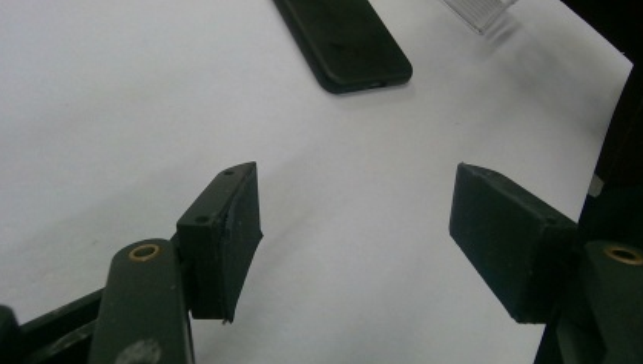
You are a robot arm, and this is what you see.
[INFO] the spot at pixel (416,54) observed depth: 0.267m
[INFO] viewer distance to the phone seen at (344,40): 0.225m
[INFO] depth reading for the spot at pixel (385,268): 0.170m
[INFO] measured depth of the spot at pixel (342,120): 0.206m
[INFO] point-to-point distance the phone seen at (344,40)–the spot at pixel (212,56): 0.088m
[INFO] sensor-to-spot at pixel (341,138) distance: 0.199m
[INFO] 3D dist the spot at pixel (349,76) to the spot at pixel (385,268): 0.119m
